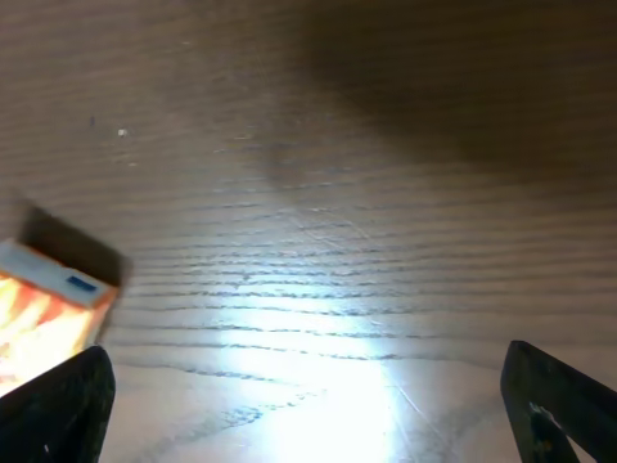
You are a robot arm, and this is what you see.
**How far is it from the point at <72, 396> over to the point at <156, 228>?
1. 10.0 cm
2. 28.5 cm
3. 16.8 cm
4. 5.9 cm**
1

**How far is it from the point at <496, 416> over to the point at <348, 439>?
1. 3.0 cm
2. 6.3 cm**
2

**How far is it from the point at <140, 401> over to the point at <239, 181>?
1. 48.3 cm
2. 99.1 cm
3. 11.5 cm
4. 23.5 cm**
3

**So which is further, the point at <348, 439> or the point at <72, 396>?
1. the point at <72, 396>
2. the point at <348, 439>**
2

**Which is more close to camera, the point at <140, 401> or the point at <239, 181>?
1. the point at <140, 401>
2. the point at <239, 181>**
2

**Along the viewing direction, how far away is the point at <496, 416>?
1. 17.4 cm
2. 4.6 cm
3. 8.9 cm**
1

